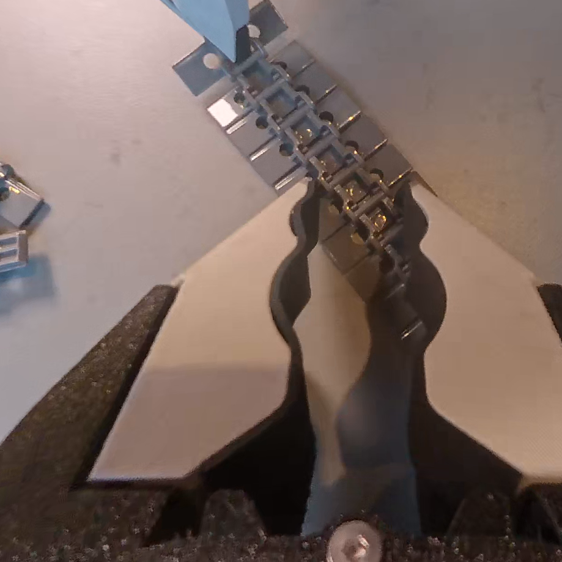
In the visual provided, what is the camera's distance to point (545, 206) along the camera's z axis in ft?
0.47

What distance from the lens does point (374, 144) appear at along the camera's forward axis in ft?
0.50

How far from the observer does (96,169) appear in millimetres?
169

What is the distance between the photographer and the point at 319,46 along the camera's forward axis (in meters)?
0.16

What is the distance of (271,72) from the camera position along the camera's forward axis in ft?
0.52

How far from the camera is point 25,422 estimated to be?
0.08 m

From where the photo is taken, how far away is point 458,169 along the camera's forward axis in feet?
0.49
